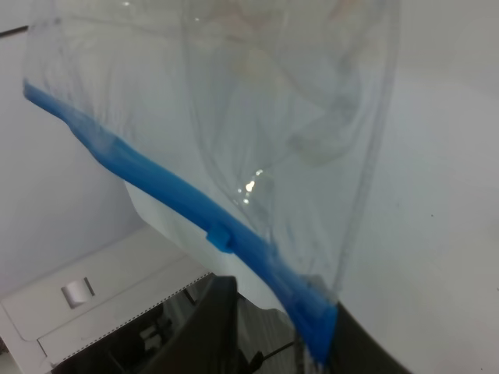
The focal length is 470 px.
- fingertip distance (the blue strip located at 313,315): 1.1 inches.
